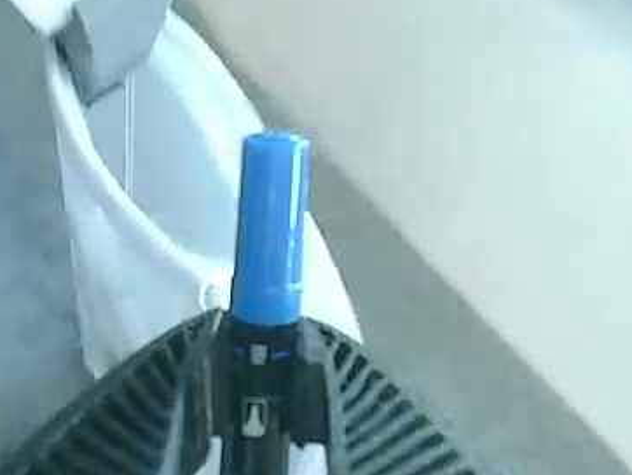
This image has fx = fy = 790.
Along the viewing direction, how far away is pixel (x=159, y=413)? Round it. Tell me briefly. The camera is 10 cm from pixel (x=159, y=413).
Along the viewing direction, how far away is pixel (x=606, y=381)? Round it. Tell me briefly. The camera is 54 cm from pixel (x=606, y=381).
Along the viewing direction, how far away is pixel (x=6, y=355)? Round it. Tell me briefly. The camera is 35 cm from pixel (x=6, y=355).
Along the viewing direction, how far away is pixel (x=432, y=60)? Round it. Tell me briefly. The camera is 62 cm from pixel (x=432, y=60).
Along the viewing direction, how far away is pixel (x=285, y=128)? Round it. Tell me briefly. The camera is 69 cm from pixel (x=285, y=128).
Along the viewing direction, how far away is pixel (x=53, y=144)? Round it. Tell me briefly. The camera is 49 cm from pixel (x=53, y=144).
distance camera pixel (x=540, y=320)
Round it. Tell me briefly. The depth is 57 cm.
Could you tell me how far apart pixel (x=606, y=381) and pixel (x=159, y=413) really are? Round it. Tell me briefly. Around 50 cm, point to point.
